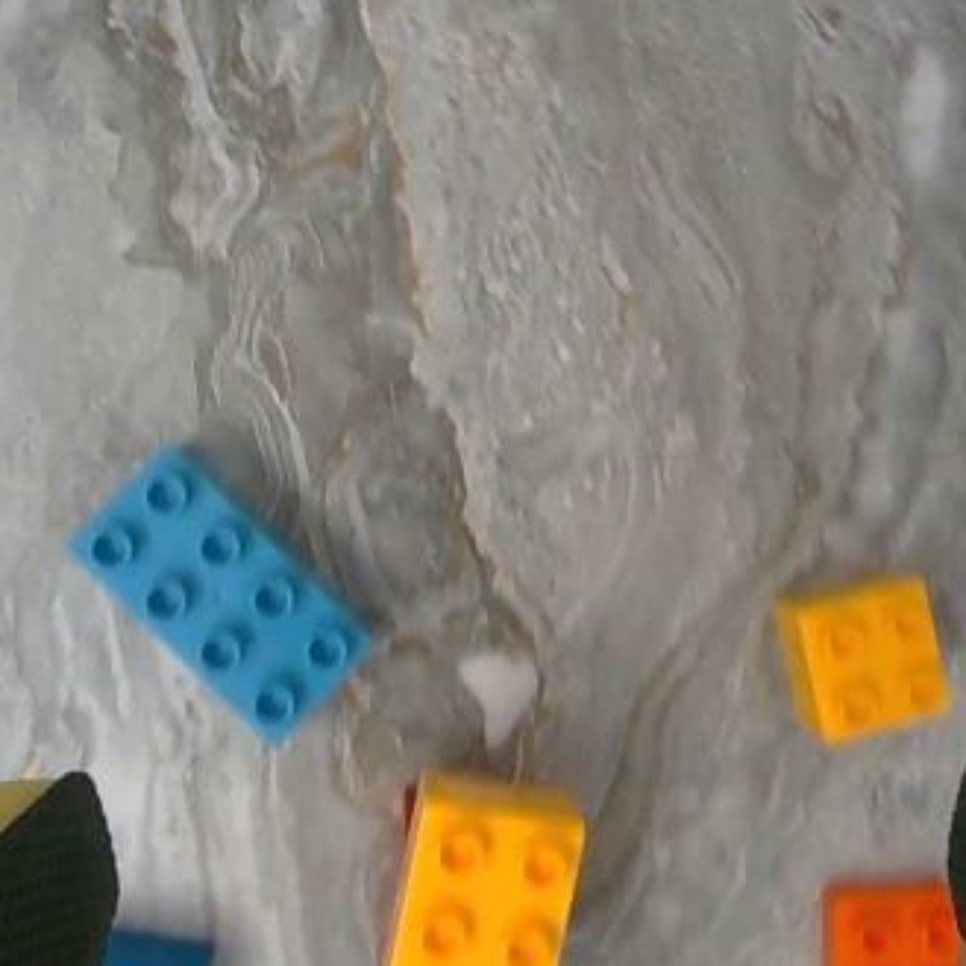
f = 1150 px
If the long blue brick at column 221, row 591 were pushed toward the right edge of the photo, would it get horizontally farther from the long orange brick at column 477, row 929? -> no
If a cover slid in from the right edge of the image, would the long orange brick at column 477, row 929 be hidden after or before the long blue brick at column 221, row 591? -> before
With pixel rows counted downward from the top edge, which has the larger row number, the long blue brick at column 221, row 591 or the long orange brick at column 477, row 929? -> the long orange brick
